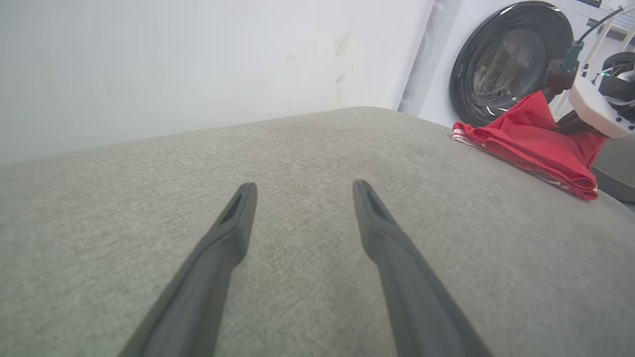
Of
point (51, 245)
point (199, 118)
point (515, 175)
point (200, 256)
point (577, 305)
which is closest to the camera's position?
point (200, 256)

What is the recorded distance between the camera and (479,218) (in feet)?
0.614

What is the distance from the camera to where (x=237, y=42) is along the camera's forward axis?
447mm

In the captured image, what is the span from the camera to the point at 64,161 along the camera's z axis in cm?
18.5

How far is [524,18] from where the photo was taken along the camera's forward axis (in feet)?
2.759

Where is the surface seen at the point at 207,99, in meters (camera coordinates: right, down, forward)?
(-0.204, -0.130, 0.450)

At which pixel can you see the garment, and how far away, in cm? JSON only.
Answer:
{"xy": [526, 136], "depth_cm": 33.2}

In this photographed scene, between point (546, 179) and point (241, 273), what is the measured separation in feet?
1.185

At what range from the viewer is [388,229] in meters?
0.076

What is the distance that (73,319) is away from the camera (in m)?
0.086

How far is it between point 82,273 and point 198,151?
0.444 ft

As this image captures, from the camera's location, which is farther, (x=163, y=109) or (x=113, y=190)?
(x=163, y=109)

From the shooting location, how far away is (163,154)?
0.210 metres

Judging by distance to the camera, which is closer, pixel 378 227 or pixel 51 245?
pixel 378 227

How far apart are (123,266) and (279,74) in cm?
51.2

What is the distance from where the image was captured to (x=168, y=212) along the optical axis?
0.145 metres

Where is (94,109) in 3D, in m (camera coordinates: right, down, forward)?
(-0.315, -0.085, 0.332)

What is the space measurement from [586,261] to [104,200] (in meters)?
0.337

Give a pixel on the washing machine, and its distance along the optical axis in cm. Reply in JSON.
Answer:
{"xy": [506, 60], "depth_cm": 89.9}
